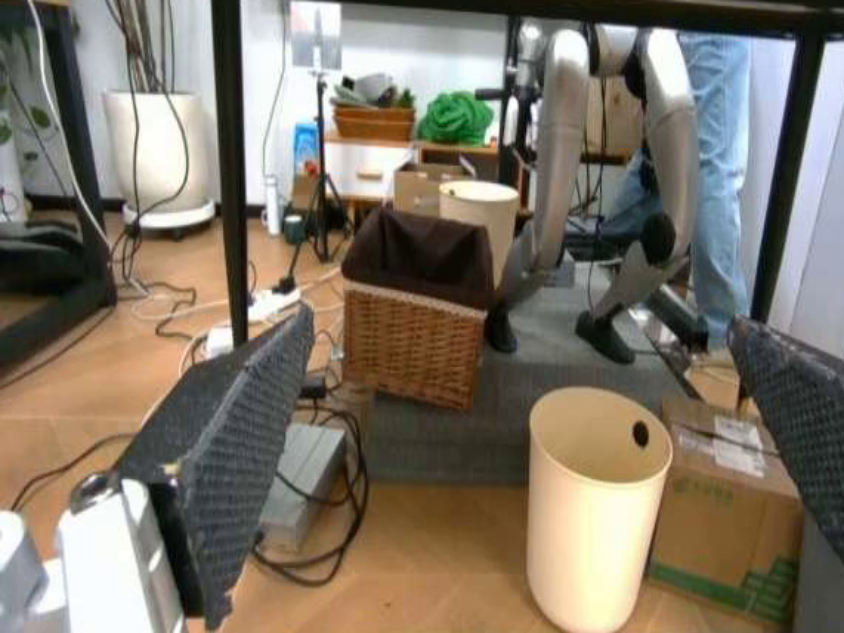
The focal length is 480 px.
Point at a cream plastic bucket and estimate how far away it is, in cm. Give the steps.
Position in the image: (596, 508)
Edges: (528, 509), (658, 513)
Size in the image = √((658 - 528)² + (513 - 509)²) = 130 px
Actual size ≈ 20.2 cm
Depth = focal length × actual size / size in the image = 480 × 20.2 / 130 = 74.6 cm
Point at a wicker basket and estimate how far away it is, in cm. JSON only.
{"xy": [417, 327], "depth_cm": 102.7}
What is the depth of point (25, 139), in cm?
241.8
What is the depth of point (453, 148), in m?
2.37
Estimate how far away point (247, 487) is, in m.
0.09
